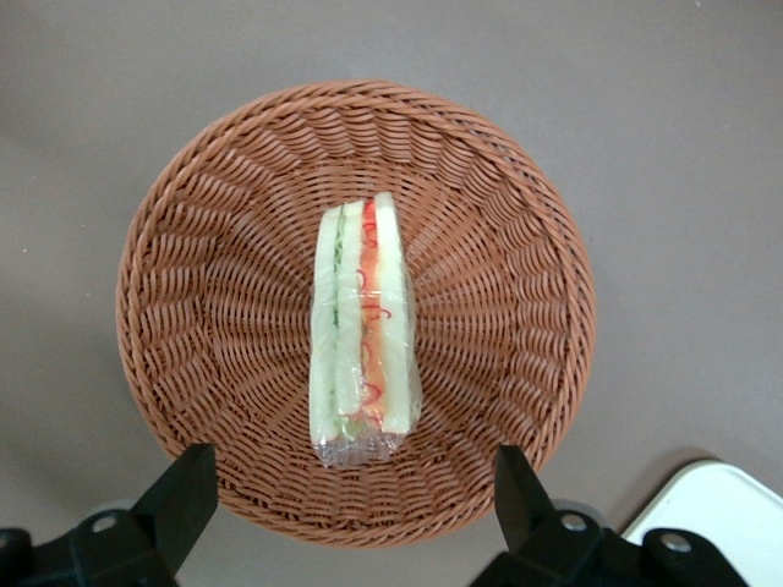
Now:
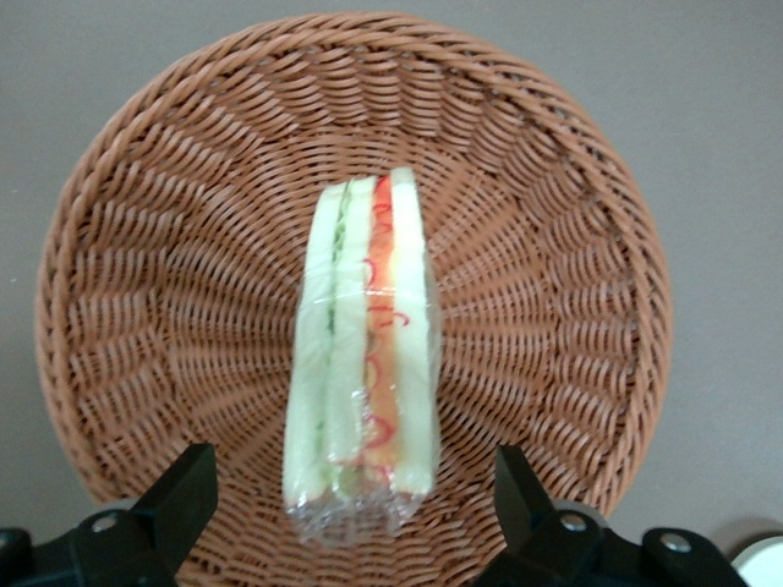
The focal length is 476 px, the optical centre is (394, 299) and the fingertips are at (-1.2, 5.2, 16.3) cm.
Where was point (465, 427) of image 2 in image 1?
[448, 389]
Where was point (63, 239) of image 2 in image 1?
[132, 265]
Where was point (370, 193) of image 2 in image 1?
[360, 215]
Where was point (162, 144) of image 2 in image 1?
[199, 188]
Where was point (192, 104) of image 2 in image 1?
[220, 157]
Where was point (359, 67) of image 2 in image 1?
[344, 119]
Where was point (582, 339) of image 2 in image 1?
[534, 316]
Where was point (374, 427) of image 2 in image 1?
[368, 391]
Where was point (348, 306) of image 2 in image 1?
[346, 306]
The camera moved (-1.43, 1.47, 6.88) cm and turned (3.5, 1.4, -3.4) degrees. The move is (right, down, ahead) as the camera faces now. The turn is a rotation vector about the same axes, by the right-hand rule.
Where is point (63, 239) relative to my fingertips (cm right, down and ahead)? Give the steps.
In image 1: (132, 265)
Lens distortion: small
Without the rotation = (132, 265) rotated by (-3.5, -1.4, 3.4) degrees = (119, 278)
Disparity in x = 119 - 63 = 56 px
Pixels from centre = 119 - 394 = -275 px
Depth = (focal length * move right - pixels from centre * move ahead) / disparity = (476 * (-1.43) - (-275) * 6.88) / 56 = (-680.68 - (-1892)) / 56 = 1211.32 / 56 = 21.6 cm
Right of the camera ~ -15.2 cm
Down from the camera ~ -2.8 cm
Offset = (right, down, depth) - fingertips = (-15.2, -2.8, 21.6) - (-1.2, 5.2, 16.3) = (-14.0, -8.0, 5.3) cm
Between the fingers? no
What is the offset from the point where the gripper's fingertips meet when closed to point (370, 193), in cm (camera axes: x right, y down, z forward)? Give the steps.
In image 1: (360, 215)
Lens distortion: small
Without the rotation = (360, 215) rotated by (-3.5, -1.4, 3.4) degrees = (353, 242)
Disparity in y = 242 - 193 = 49 px
Pixels from centre = 242 - 299 = -57 px
Depth = (focal length * move down - pixels from centre * move ahead) / disparity = (476 * 1.47 - (-57) * 6.88) / 49 = (699.72 - (-392.16)) / 49 = 1091.88 / 49 = 22.3 cm
Right of the camera = (x - centre x) * depth / focal length = (370 - 394) * 22.3 / 476 = -1.1 cm
Down from the camera = (y - centre y) * depth / focal length = (193 - 299) * 22.3 / 476 = -5.0 cm
Offset = (right, down, depth) - fingertips = (-1.1, -5.0, 22.3) - (-1.2, 5.2, 16.3) = (0.1, -10.2, 6.0) cm
Between the fingers? no
